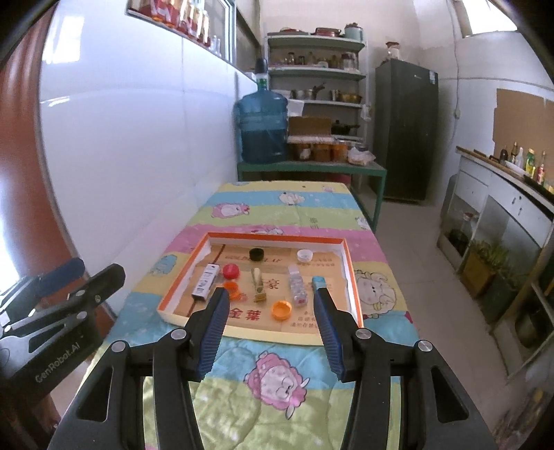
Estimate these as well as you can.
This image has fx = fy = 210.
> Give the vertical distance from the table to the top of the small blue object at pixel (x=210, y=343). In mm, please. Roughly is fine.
193 millimeters
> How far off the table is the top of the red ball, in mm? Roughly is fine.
19 millimeters
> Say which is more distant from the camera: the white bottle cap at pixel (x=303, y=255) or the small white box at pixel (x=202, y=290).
the white bottle cap
